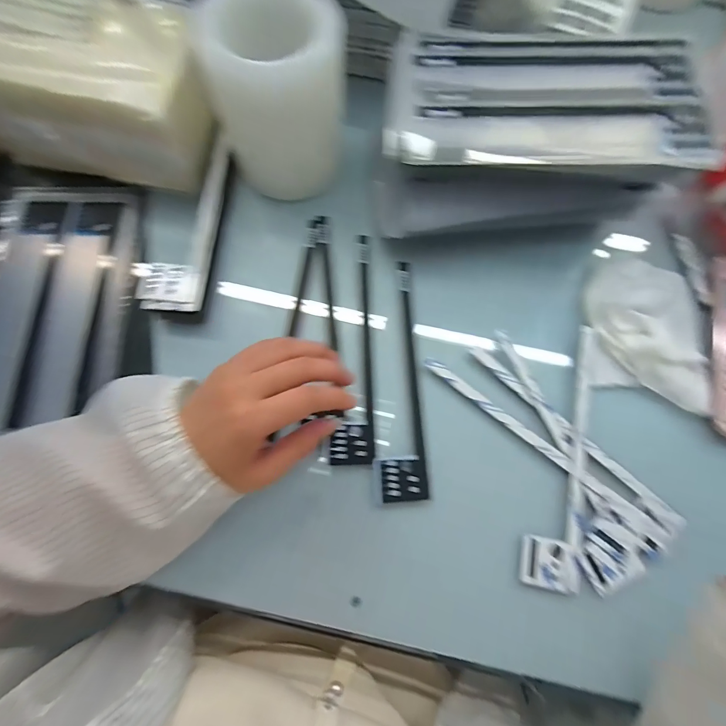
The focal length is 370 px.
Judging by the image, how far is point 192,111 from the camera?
1.027ft

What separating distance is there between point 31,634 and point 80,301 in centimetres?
26.2

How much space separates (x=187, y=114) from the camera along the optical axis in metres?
0.312

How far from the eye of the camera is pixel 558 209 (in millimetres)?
329

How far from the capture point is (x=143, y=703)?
21.4cm

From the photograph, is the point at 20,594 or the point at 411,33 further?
the point at 411,33

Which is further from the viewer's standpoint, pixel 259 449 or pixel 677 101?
pixel 677 101

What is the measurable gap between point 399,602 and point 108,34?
0.546 metres

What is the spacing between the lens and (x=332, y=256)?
1.199 ft

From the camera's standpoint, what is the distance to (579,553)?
0.298 meters

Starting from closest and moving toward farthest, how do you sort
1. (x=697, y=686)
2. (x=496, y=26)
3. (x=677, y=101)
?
(x=697, y=686), (x=677, y=101), (x=496, y=26)

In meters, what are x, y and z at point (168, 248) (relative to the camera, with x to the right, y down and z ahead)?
(-0.206, -0.121, 0.387)

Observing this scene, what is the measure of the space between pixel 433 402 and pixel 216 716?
0.857ft

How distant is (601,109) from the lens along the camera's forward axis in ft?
0.938

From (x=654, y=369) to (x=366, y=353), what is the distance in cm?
26.0

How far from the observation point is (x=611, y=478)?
1.038 feet

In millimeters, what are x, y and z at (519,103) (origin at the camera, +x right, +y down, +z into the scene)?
(124, -205, 289)

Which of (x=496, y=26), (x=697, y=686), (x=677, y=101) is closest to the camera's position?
(x=697, y=686)

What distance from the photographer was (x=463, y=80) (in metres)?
0.290

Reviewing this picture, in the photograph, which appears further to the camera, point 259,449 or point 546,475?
point 546,475

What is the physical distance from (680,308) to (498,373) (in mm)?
192

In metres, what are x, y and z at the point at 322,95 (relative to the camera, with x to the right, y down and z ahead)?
(-0.035, -0.228, 0.312)

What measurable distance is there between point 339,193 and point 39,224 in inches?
11.27
